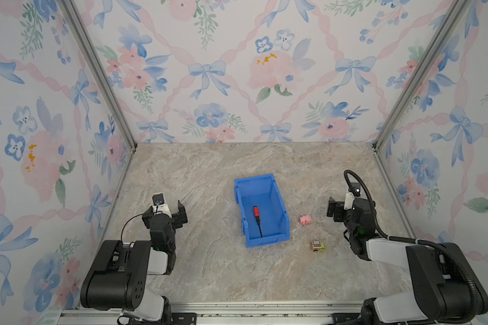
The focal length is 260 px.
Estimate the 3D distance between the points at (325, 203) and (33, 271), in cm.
95.4
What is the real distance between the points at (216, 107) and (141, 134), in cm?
39.7
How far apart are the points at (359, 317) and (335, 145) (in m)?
0.733
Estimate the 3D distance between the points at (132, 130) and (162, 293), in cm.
74.3
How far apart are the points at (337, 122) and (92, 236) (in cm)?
110.6
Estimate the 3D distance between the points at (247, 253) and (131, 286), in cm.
50.7
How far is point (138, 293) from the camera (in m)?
0.470
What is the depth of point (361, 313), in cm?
69.7
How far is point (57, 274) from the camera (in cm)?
75.6
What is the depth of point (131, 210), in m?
1.005
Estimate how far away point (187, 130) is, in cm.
120.2
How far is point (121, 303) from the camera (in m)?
0.442
